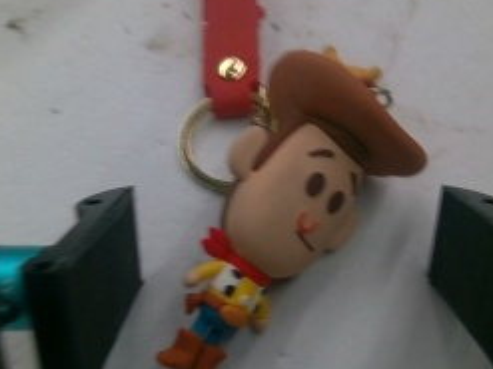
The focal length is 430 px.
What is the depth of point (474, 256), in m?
0.078
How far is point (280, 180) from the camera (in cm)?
9.0
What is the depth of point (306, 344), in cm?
9.7
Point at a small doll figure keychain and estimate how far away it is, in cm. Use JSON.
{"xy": [336, 142], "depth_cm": 9.5}
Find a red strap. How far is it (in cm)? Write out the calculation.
Pixel: (230, 8)
Endpoints: (204, 43), (258, 43)
Size in the image = 258 - 204 = 54 px
True size ≈ 1.6 cm
Depth = focal length × true size / size in the image = 430 × 1.6 / 54 = 12.7 cm
